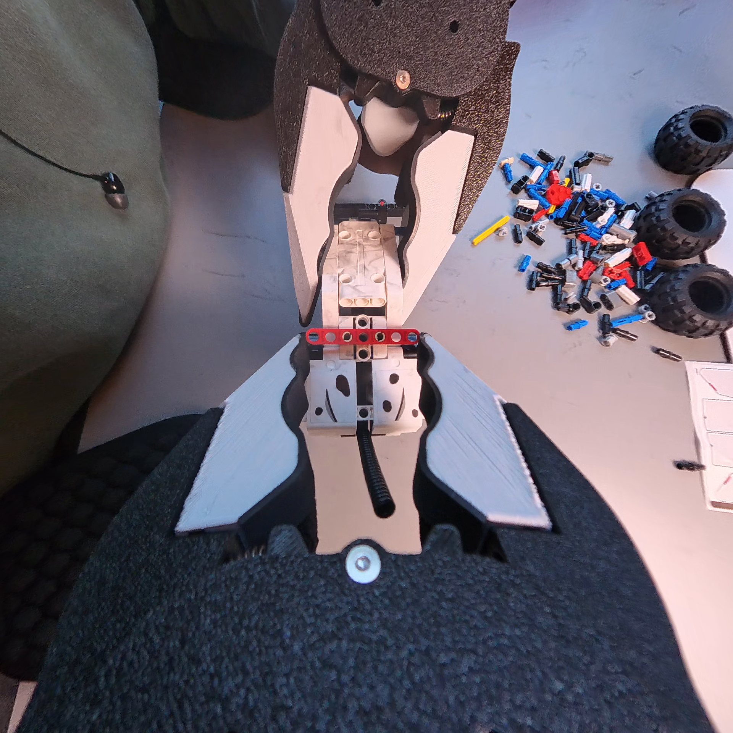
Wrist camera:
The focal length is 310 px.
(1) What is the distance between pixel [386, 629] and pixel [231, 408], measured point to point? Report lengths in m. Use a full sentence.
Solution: The real-world distance between pixel [386, 629] and pixel [231, 408] is approximately 0.068 m.
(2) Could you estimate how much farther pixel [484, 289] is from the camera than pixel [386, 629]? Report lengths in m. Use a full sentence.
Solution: The front-to-back separation from pixel [386, 629] back to pixel [484, 289] is 0.209 m.
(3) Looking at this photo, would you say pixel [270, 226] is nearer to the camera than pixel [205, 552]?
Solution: no
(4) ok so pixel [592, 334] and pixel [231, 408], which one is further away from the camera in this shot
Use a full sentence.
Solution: Of the pair pixel [592, 334] and pixel [231, 408], the one farther out is pixel [592, 334].
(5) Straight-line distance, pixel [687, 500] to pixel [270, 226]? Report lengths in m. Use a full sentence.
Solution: The direct distance between pixel [687, 500] and pixel [270, 226] works out to 0.380 m.
